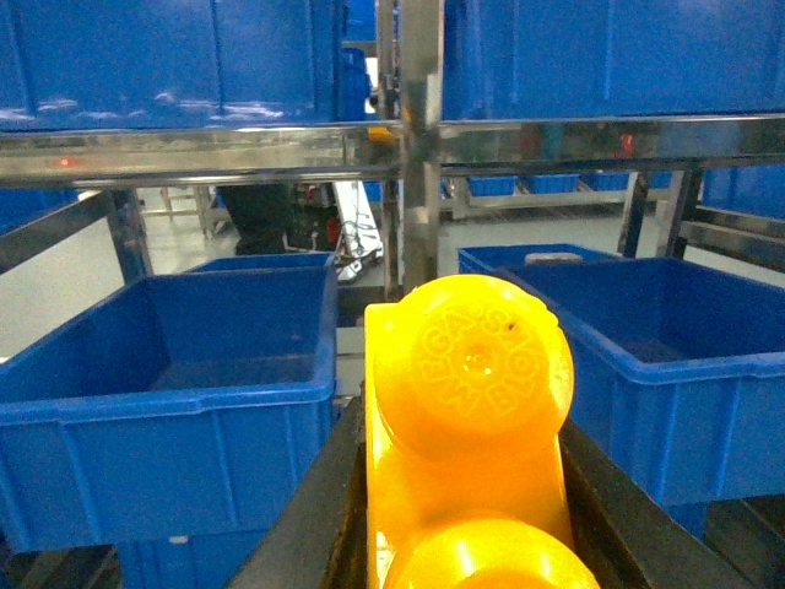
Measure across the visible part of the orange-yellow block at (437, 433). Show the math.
True size: about 2.8 cm
Edges: (364, 435), (559, 431)
Size in the image = sqrt((559 - 364)^2 + (435 - 431)^2) = 195 px
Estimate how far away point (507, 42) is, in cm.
50.4
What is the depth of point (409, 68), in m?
0.46
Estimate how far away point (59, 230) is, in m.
1.04
